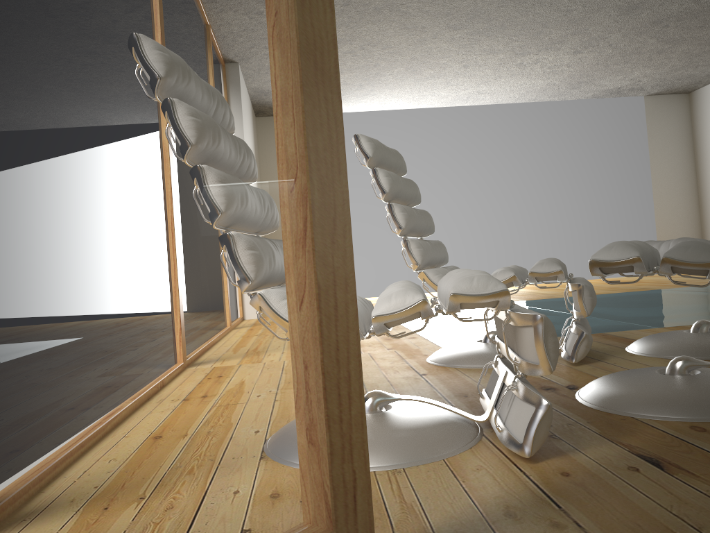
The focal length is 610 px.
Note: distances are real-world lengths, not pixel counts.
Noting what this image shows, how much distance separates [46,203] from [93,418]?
8.0 inches

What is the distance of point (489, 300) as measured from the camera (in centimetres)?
126

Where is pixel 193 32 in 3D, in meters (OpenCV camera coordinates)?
(-0.18, -0.24, 0.70)

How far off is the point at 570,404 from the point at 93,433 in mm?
1422

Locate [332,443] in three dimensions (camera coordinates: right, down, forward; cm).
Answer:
(-3, 25, 80)

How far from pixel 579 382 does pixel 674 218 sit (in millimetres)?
7461

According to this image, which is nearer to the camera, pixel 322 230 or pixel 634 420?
pixel 322 230

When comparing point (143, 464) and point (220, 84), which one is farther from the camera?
point (220, 84)

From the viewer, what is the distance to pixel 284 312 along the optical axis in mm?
769

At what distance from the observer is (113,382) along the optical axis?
59 cm

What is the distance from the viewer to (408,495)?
3.70 feet

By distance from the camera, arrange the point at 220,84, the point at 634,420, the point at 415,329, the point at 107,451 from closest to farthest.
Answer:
the point at 107,451
the point at 220,84
the point at 634,420
the point at 415,329

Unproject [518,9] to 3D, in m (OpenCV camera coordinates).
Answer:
(1.36, -1.98, 5.11)

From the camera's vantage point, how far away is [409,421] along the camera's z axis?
1.43 metres

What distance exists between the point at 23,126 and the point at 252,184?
0.26 m

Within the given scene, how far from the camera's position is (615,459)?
1235mm

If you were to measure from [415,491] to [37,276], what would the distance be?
837 millimetres

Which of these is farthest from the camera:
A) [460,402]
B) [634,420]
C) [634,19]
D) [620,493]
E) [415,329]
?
[634,19]

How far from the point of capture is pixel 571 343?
227cm

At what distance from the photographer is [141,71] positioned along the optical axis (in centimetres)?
64

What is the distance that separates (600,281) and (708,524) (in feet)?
23.7

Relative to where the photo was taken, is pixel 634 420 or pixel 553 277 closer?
pixel 634 420

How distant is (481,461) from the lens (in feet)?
4.21
